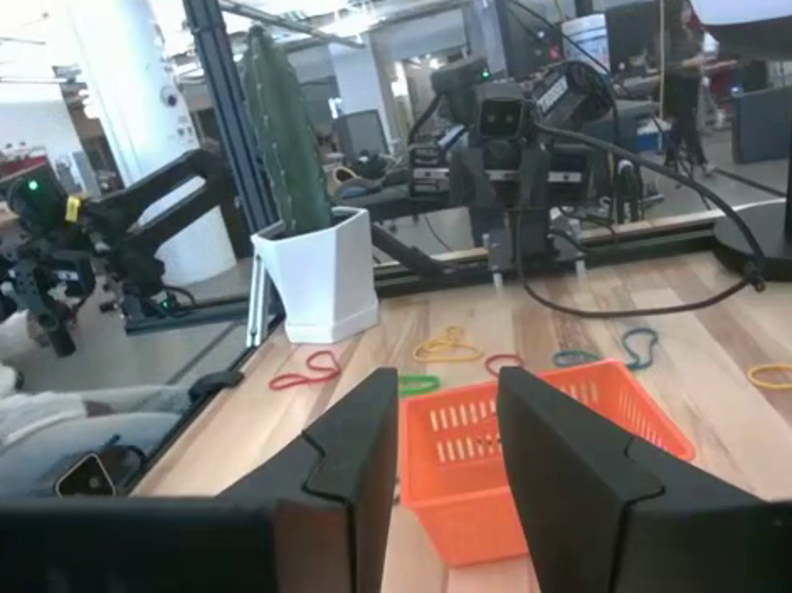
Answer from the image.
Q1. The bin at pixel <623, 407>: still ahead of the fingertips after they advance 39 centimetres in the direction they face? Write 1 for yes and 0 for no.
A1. 0

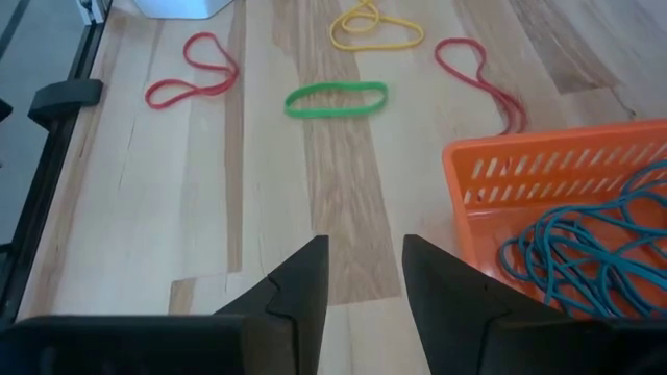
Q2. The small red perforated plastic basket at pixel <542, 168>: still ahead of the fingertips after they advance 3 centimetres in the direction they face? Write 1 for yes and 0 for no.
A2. 1

